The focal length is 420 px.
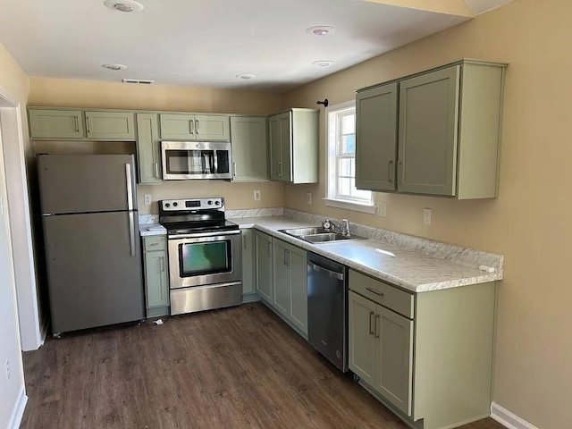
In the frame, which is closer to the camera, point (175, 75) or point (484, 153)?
point (484, 153)

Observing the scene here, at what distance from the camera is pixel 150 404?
276 cm

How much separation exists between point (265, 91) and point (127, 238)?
7.88ft

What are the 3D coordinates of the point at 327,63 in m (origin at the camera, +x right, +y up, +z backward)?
(0.36, 1.31, -3.61)

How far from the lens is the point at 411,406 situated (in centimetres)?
234

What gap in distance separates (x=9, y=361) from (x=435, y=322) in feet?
8.30

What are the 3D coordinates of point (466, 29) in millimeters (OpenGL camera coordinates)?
(1122, 1156, -2600)

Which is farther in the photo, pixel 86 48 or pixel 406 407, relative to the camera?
pixel 86 48

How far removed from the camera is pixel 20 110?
138 inches

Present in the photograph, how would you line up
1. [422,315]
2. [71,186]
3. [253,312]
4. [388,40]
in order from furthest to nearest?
[253,312] > [71,186] > [388,40] > [422,315]

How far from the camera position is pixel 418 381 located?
2.32 metres

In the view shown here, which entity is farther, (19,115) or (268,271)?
(268,271)

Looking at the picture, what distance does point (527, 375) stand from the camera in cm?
233

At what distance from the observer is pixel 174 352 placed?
3.52m

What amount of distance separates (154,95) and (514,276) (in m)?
3.93

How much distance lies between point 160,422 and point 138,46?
2.58 metres

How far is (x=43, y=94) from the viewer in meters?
4.17

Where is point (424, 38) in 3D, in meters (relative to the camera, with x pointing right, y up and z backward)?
(0.97, 1.23, -2.92)

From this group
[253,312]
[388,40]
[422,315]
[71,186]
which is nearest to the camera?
[422,315]

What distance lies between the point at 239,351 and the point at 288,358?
44 cm

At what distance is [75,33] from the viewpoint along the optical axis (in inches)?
108

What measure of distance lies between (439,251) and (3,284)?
2795 millimetres

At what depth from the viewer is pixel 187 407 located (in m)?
2.71
